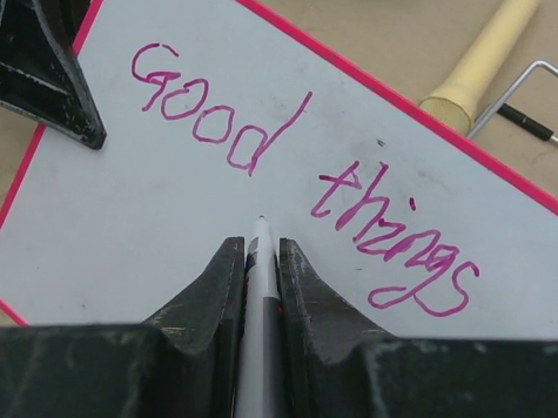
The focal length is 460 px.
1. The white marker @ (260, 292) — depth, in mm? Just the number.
116
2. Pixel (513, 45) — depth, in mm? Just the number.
434
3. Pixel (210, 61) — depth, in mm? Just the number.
223
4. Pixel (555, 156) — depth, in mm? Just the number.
410
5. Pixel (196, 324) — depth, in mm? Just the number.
79
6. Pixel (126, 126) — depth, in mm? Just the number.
238
